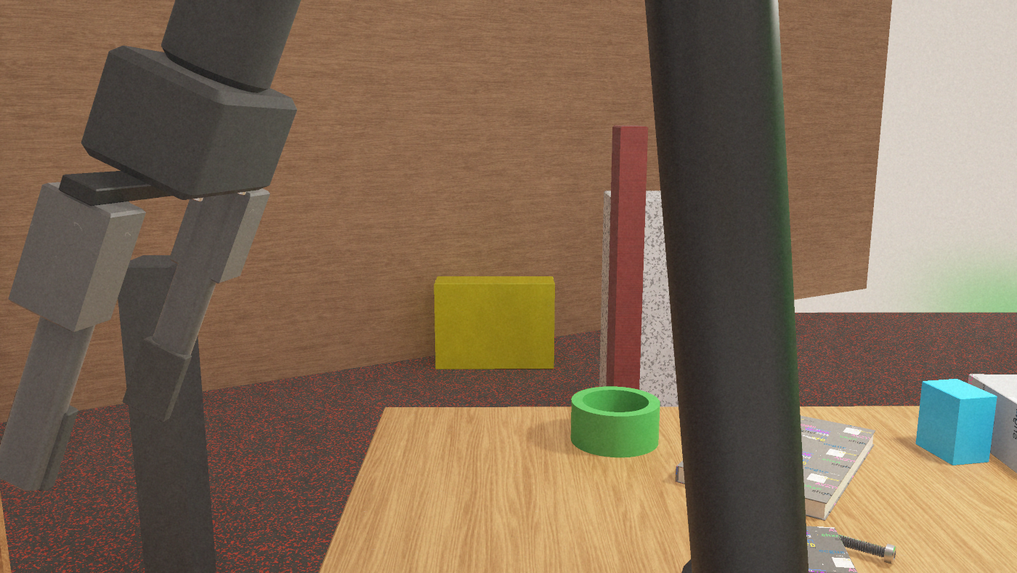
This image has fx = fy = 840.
The spot at pixel <477, 121> lies at roughly 4315 mm from the camera.
Relative to the camera, the box at <956, 421> sits at a depth of 892 mm.
The spot at pixel <983, 459> is more remote from the camera than the spot at pixel <257, 24> by 605 mm.
